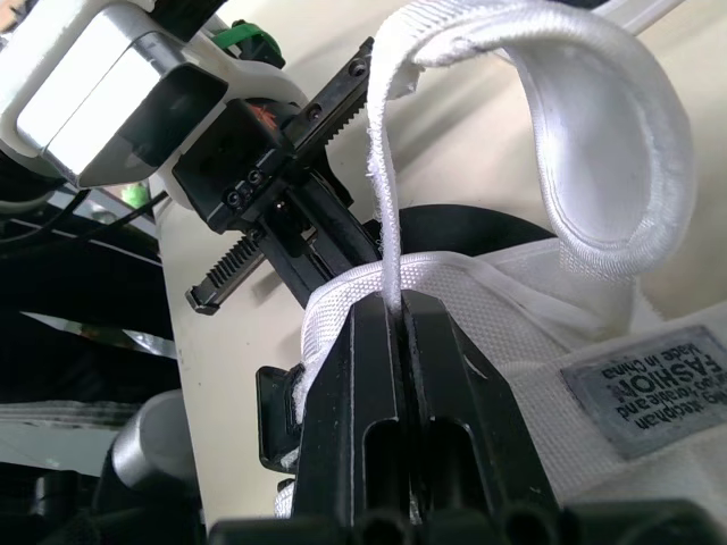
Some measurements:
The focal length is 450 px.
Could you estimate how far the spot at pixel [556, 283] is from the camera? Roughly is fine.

~11 centimetres.

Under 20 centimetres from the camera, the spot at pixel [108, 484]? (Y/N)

N.

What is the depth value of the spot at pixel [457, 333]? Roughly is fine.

~8 centimetres.

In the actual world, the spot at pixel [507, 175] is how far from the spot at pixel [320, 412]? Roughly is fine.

~13 centimetres.

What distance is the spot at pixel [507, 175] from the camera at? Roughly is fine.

~17 centimetres.

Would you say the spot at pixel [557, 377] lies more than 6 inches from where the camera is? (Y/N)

N.

